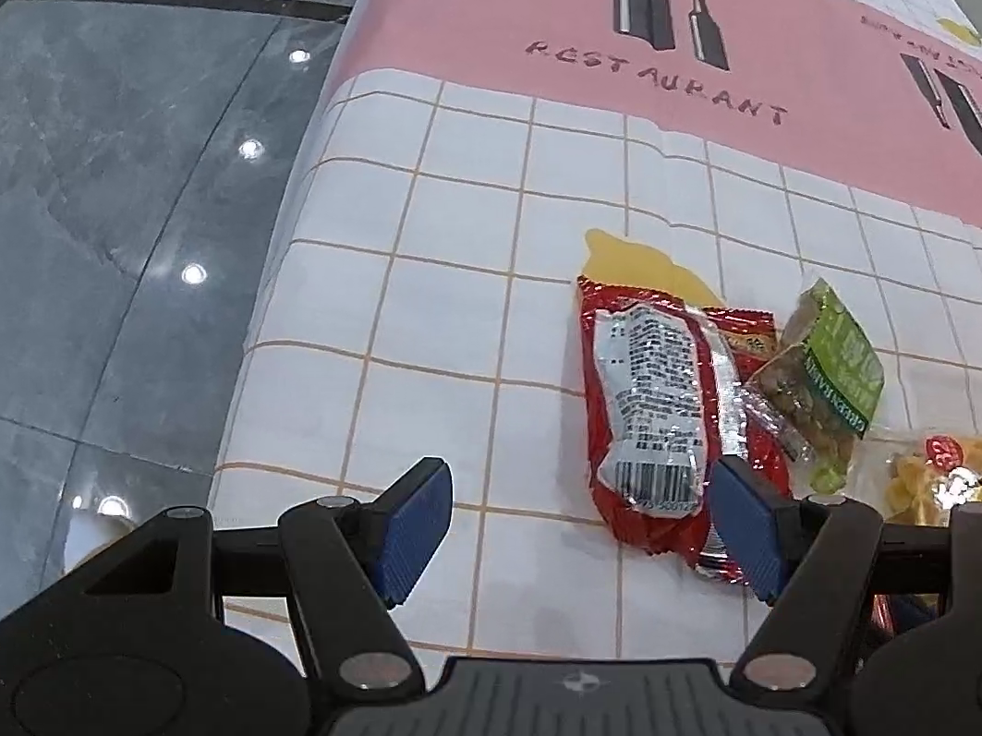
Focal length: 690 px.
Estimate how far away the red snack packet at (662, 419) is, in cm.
24.6
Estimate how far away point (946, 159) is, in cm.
44.1
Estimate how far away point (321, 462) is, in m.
0.214
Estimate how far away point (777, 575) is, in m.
0.101
